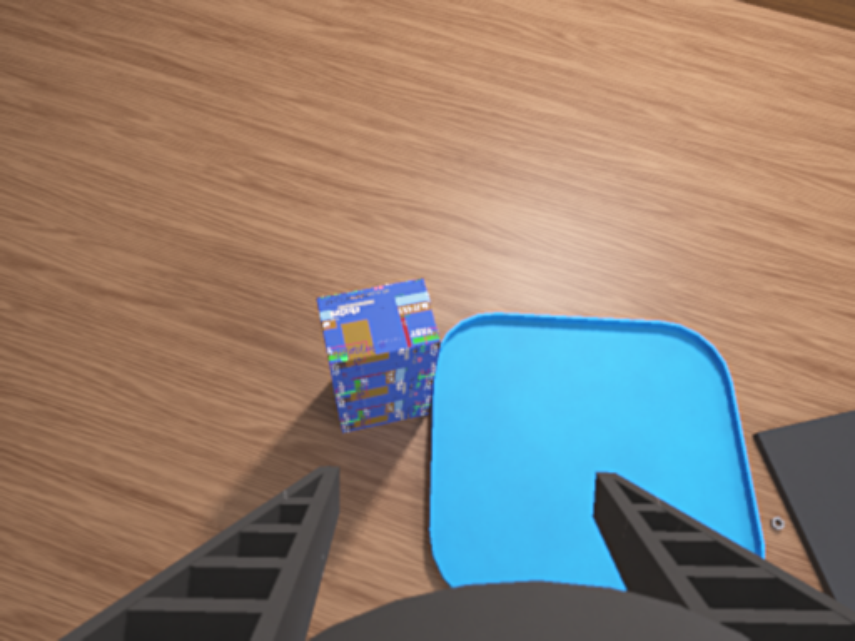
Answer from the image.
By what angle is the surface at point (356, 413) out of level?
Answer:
Approximately 90 degrees
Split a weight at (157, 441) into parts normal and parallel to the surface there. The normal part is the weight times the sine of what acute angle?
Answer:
Approximately 90 degrees
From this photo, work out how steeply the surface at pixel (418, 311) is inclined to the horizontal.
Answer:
Approximately 0 degrees
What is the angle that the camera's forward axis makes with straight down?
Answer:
Approximately 27 degrees
